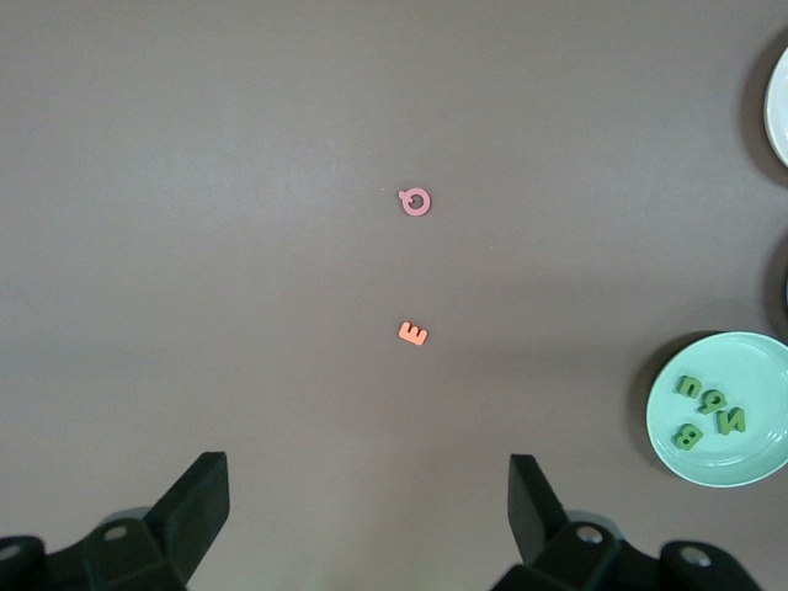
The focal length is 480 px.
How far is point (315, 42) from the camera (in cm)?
54.6
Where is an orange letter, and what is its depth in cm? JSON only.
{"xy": [414, 333], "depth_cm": 59.0}
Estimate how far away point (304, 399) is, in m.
0.62
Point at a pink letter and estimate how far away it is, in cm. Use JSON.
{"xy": [418, 202], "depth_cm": 57.0}
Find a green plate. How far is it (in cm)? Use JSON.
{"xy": [754, 369], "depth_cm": 58.2}
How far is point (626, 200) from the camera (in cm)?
56.3
